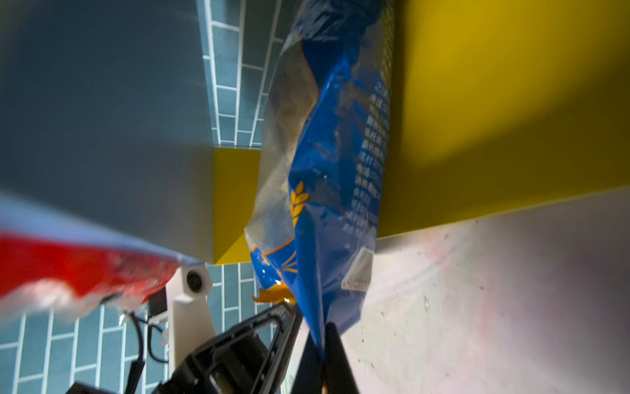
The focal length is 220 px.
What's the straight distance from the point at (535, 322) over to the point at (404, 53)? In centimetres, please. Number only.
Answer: 14.0
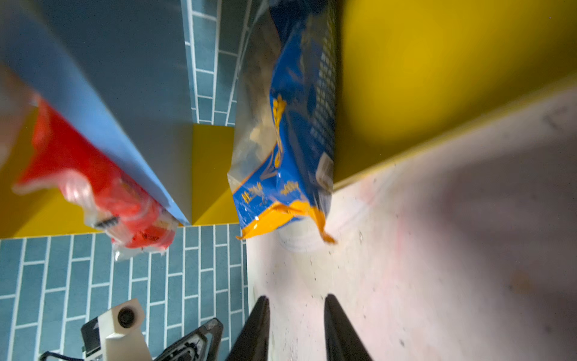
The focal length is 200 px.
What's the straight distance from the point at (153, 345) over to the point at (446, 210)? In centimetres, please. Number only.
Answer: 71.6
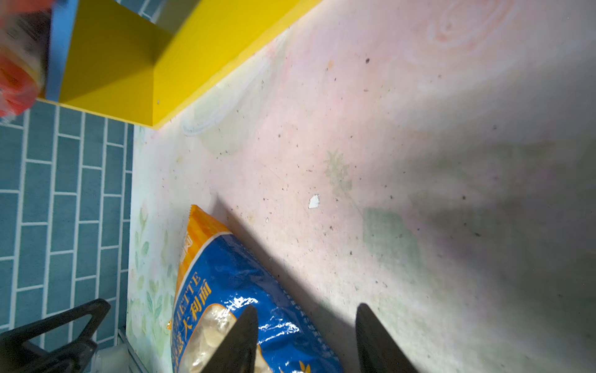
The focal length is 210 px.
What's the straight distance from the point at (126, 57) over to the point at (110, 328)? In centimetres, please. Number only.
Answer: 60.3
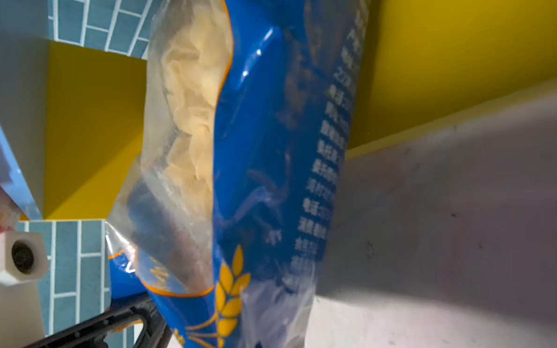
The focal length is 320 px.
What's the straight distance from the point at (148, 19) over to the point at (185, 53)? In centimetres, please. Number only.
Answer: 46.6
